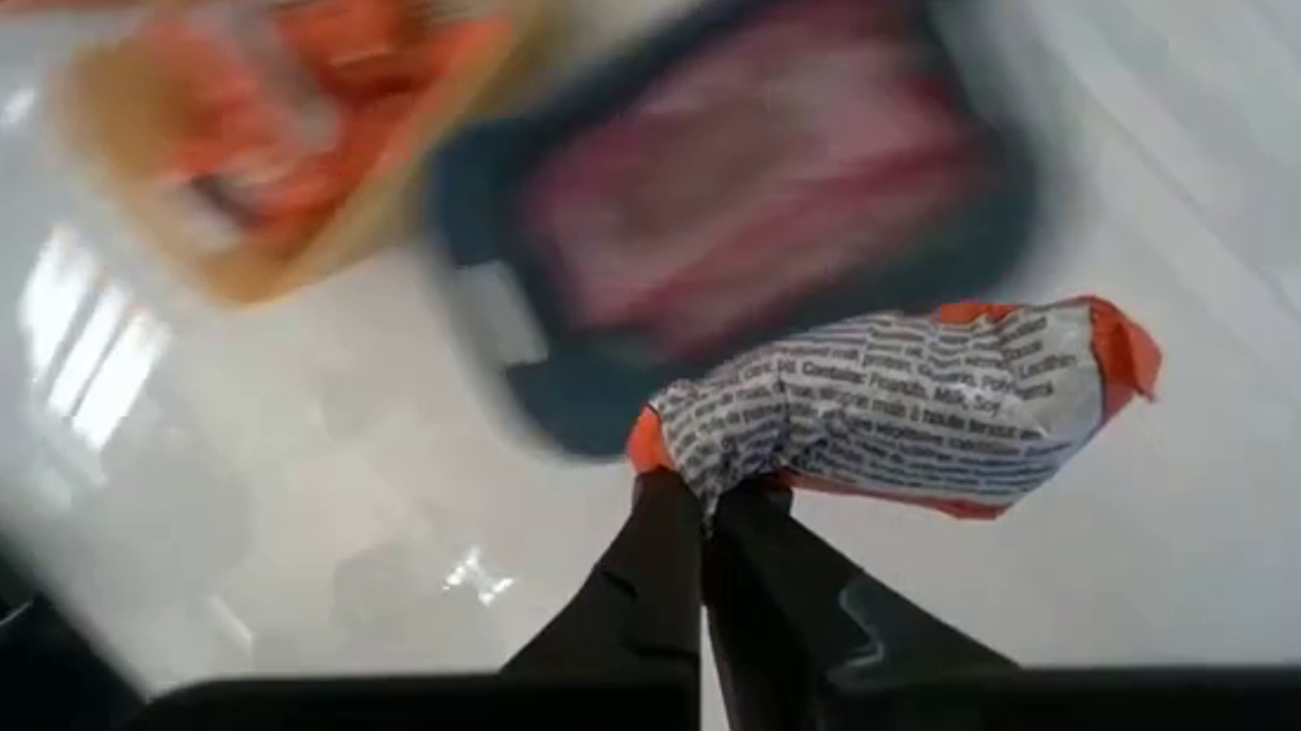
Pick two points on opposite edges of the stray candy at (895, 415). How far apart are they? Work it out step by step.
Actual size ≈ 2.6 cm
Endpoints: (891, 314), (899, 500)
Apparent size = sqrt((899 - 891)^2 + (500 - 314)^2) = 186 px
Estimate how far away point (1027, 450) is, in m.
0.096
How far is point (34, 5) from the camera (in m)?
0.250
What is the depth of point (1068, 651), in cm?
26.2
